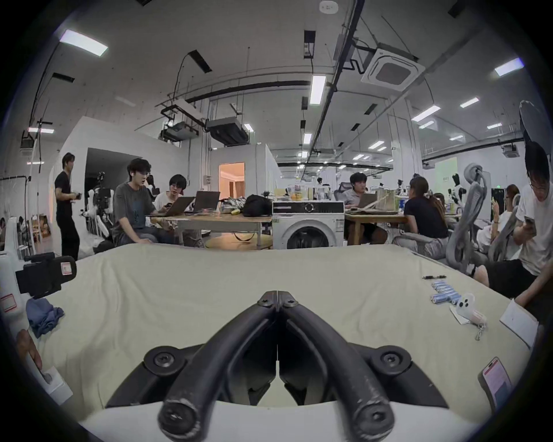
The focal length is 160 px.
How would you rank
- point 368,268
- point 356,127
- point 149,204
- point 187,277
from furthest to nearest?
1. point 356,127
2. point 149,204
3. point 368,268
4. point 187,277

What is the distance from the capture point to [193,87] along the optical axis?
3433 millimetres

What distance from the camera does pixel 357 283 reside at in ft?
1.638

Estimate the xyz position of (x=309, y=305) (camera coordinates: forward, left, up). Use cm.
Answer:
(40.5, -8.9, -22.9)

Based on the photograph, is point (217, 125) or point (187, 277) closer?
point (187, 277)

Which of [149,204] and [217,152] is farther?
[217,152]

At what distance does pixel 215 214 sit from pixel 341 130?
8645 millimetres

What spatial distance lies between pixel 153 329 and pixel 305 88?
23.087ft

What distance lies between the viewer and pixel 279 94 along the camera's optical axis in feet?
17.051

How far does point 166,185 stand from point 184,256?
526.9 centimetres

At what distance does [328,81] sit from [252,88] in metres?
1.910

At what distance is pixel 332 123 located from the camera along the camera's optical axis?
23.933 feet

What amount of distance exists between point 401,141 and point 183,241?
732.1 cm

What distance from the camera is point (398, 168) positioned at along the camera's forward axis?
4.985 metres

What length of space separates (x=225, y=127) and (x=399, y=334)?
5838mm

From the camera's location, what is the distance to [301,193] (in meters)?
1.477

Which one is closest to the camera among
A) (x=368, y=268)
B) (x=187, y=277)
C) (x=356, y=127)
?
(x=187, y=277)

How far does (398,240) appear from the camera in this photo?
1008 mm

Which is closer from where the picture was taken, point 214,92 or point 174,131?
point 214,92

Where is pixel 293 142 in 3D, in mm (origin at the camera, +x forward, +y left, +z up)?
(7807, -902, 4075)

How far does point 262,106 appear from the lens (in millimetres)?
5897

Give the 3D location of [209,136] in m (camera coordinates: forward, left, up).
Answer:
(5.869, 2.767, 3.533)

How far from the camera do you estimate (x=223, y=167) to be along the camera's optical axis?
20.722 feet
